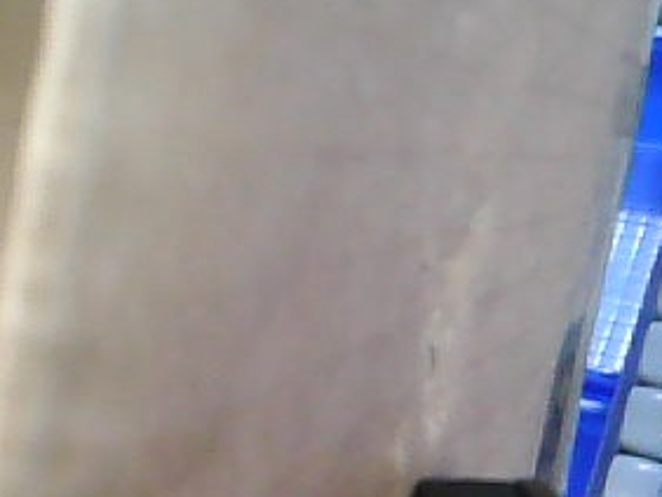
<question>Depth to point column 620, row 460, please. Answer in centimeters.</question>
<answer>53.8cm</answer>
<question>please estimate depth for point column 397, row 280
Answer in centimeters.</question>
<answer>9.7cm</answer>
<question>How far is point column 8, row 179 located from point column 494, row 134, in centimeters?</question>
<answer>23.6cm</answer>
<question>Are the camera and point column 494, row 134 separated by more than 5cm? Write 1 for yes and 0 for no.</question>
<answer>1</answer>
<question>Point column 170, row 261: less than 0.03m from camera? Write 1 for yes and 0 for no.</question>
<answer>0</answer>
